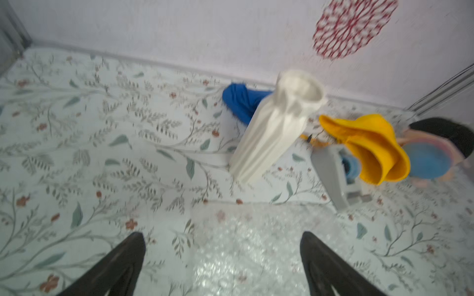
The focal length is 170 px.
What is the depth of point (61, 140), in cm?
26.2
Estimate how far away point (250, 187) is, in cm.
28.9
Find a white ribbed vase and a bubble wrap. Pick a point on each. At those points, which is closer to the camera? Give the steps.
White ribbed vase: pixel (277, 125), depth: about 18.2 cm
Bubble wrap: pixel (247, 259), depth: about 23.4 cm
Comparison: 18.2 < 23.4
Closer: white ribbed vase
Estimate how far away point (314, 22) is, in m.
0.370
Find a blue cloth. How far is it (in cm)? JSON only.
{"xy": [242, 100], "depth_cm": 35.6}
